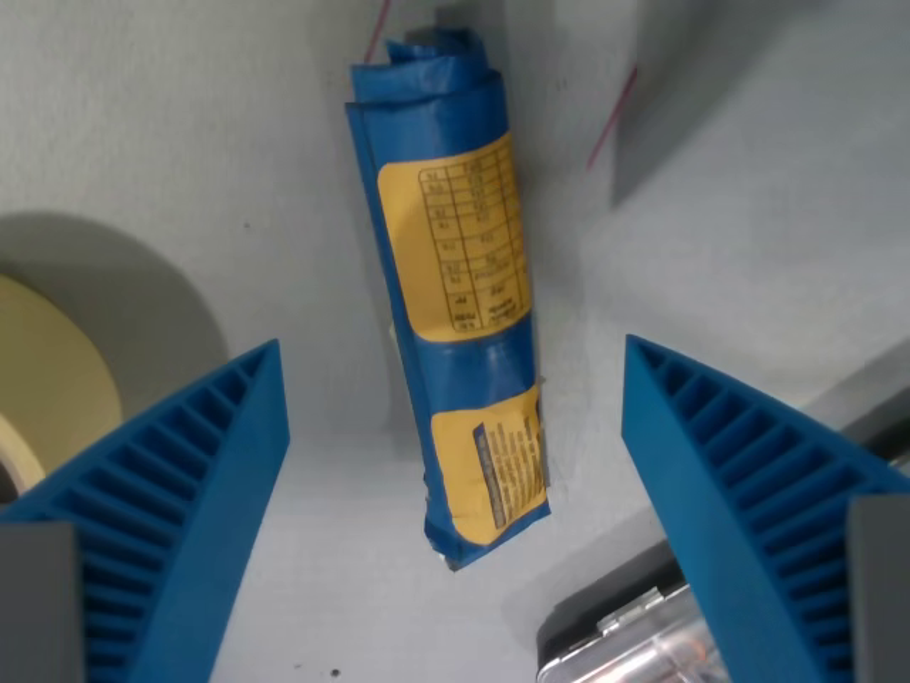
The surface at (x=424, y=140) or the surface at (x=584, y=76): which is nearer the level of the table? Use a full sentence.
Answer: Of the surface at (x=424, y=140) and the surface at (x=584, y=76), the surface at (x=584, y=76) is lower.
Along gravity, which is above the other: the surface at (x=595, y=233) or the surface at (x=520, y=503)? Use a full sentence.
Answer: The one that's higher is the surface at (x=520, y=503).
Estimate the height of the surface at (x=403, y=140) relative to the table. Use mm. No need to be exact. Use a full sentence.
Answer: Measured up from the table, the surface at (x=403, y=140) is at 27 millimeters.
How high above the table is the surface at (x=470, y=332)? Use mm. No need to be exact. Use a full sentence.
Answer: The surface at (x=470, y=332) is 29 millimeters above the table.
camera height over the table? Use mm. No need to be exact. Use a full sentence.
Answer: The lens's height over the table is 231 millimeters.
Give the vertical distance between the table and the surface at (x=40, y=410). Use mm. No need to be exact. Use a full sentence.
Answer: The surface at (x=40, y=410) is 37 millimeters above the table.
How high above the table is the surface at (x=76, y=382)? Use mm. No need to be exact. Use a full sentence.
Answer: Relative to the table, the height of the surface at (x=76, y=382) is 18 millimeters.
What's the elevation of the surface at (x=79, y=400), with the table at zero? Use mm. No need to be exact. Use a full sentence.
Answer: The surface at (x=79, y=400) is 20 millimeters above the table.
